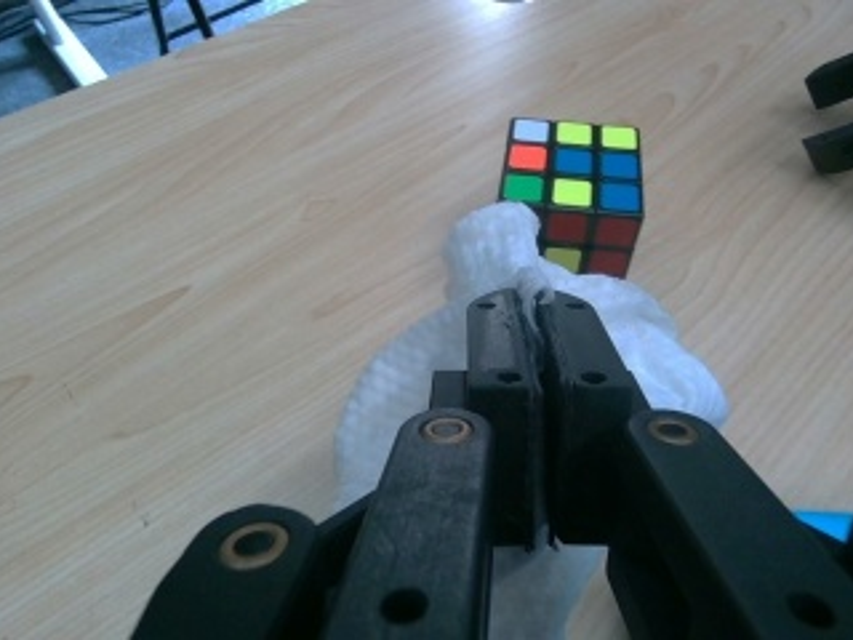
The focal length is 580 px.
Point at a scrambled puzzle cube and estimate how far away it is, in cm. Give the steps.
Position in the image: (571, 166)
Edges: (502, 191), (640, 202)
Size in the image = √((640 − 502)² + (202 − 191)²) = 138 px
True size ≈ 5.3 cm
Depth = focal length × true size / size in the image = 580 × 5.3 / 138 = 22.3 cm
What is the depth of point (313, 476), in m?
0.217
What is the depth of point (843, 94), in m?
0.329
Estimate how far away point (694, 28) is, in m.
0.404
